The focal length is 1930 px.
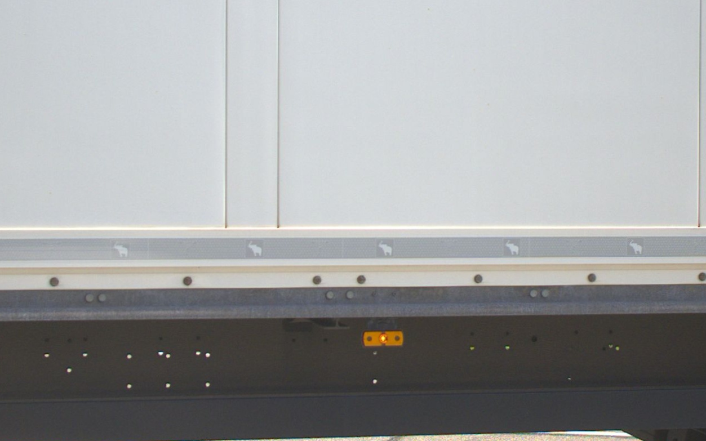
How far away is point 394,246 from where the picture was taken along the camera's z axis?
503 cm

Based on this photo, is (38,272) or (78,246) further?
(78,246)

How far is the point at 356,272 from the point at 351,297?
325 mm

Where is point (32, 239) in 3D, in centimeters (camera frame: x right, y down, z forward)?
(-80, 5, 485)

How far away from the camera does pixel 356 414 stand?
722 centimetres

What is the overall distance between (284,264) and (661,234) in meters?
1.13

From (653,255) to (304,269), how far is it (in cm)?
92

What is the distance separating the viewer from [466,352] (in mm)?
4786

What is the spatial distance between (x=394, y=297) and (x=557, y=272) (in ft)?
1.62

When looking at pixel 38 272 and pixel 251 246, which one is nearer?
pixel 38 272

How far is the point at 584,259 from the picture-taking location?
15.8 feet

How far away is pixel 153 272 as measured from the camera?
4597 mm

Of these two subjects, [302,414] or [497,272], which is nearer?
[497,272]

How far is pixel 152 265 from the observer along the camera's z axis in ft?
15.1

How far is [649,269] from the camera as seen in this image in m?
4.88

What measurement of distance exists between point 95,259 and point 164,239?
15.0 inches

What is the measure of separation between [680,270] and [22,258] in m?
1.64

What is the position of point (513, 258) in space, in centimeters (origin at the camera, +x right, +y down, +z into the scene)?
(39, 9, 475)

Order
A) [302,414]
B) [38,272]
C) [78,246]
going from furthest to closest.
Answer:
[302,414]
[78,246]
[38,272]

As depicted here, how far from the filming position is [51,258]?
4588 millimetres

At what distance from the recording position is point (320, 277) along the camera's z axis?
15.5 feet

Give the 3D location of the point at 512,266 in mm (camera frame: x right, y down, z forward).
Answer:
(394, 112, 4782)

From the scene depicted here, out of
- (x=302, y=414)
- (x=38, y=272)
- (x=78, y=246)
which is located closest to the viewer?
(x=38, y=272)
